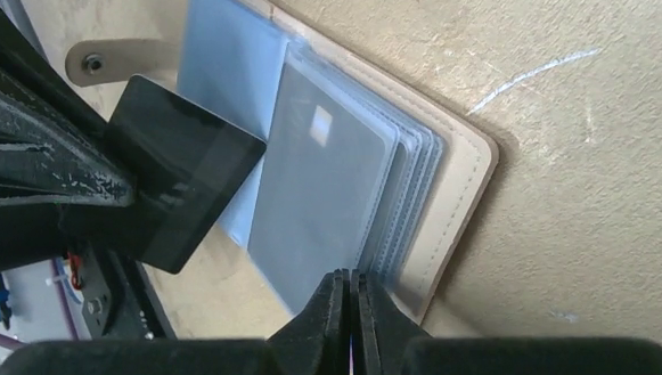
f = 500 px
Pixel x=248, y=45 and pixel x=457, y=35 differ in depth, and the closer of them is pixel x=457, y=35.
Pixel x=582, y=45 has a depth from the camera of 0.104 m.
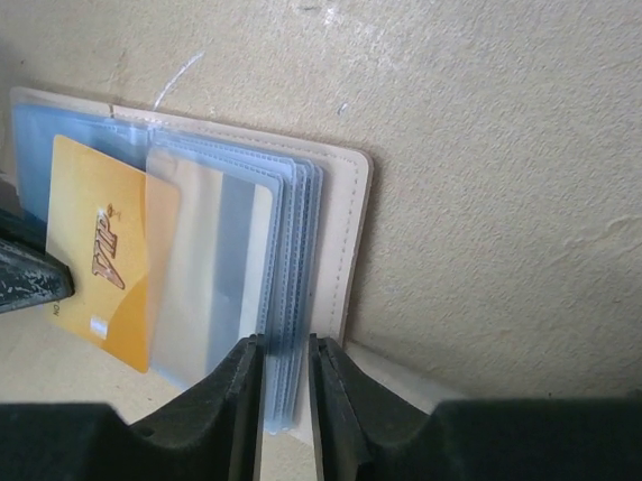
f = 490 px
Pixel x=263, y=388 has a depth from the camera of 0.154 m.
